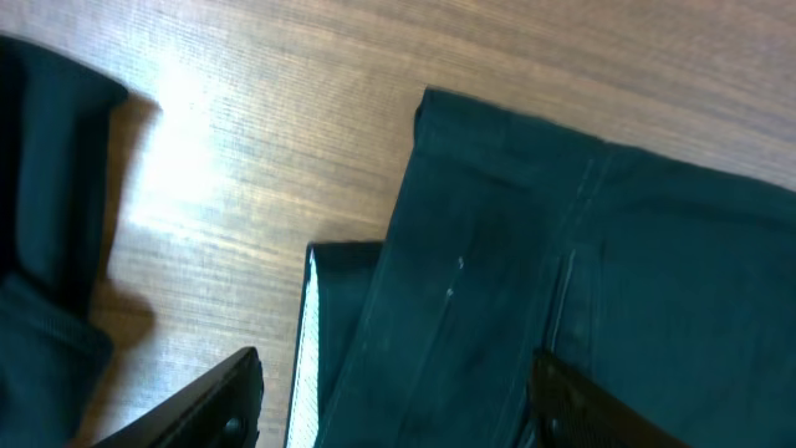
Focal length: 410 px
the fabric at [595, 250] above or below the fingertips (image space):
above
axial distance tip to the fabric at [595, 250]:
11.7 centimeters
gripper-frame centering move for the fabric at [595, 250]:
right 10.6 centimeters; down 3.5 centimeters
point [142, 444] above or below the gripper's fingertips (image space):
below
